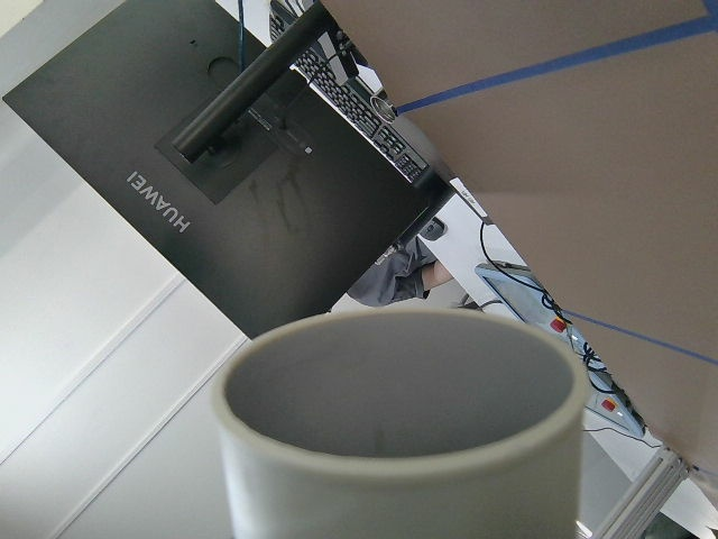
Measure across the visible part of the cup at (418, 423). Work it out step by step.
Physical span: about 7.3 cm
Edge pixels: (220, 423), (580, 423)
Span in pixels = 580 - 220 = 360 px
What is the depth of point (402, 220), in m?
0.74
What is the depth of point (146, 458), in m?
2.50
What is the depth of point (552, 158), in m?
0.50
